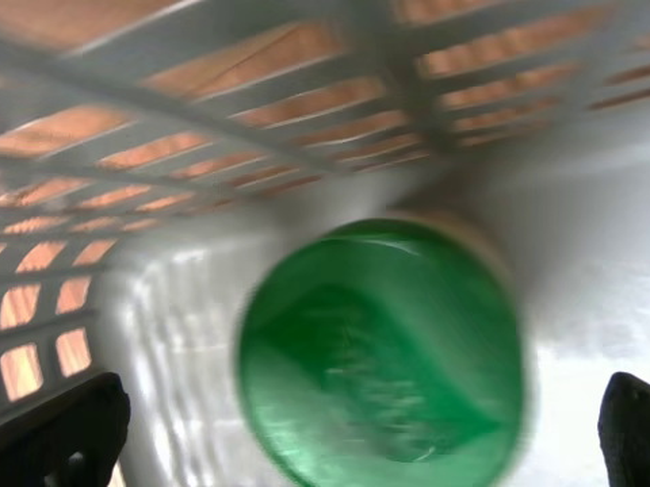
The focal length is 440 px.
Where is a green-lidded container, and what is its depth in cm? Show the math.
Location: (379, 360)
Edges: (239, 353), (520, 353)
Apparent span = 520 − 239 = 281 px
True span ≈ 6.0 cm
Depth = focal length × true span / apparent span = 440 × 6.0 / 281 = 9.4 cm
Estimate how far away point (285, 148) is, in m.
0.11
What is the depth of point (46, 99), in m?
0.06
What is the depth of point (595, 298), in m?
0.16
